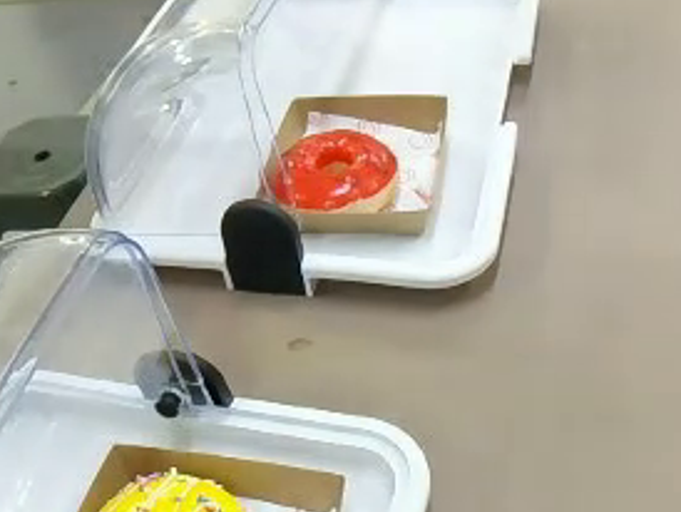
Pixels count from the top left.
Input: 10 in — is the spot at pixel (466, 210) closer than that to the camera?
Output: no
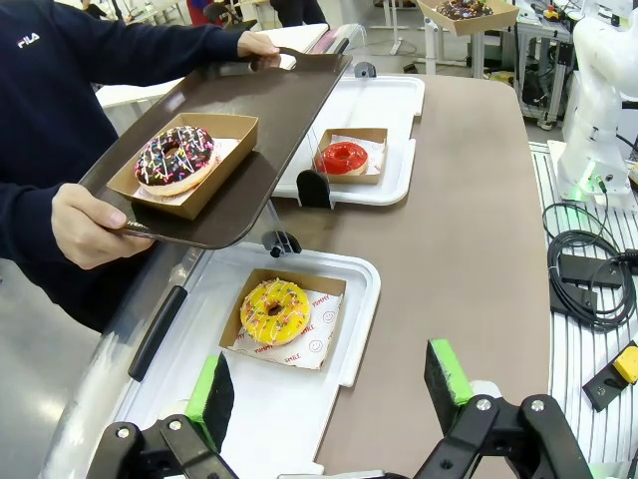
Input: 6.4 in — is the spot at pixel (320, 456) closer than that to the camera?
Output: no
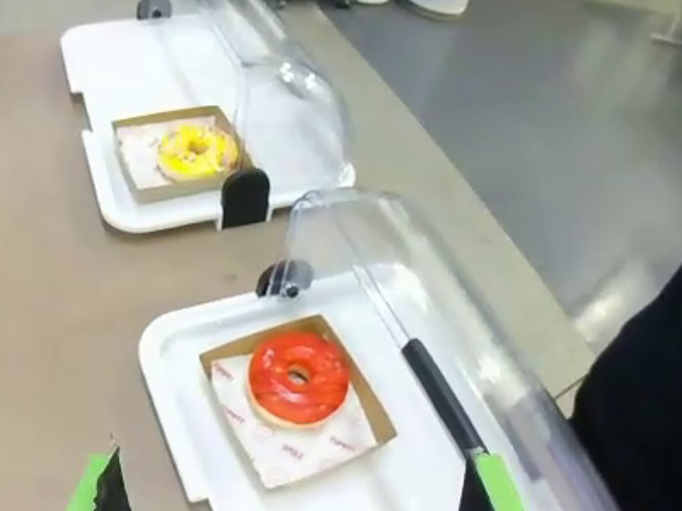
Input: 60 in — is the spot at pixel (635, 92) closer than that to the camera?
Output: no
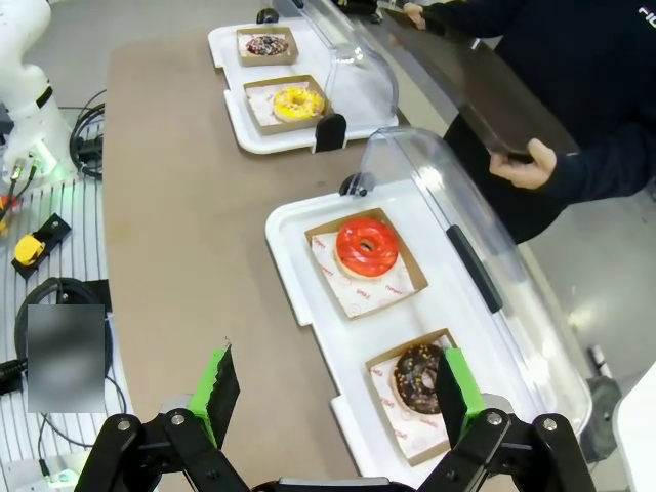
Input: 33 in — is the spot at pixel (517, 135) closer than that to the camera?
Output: yes
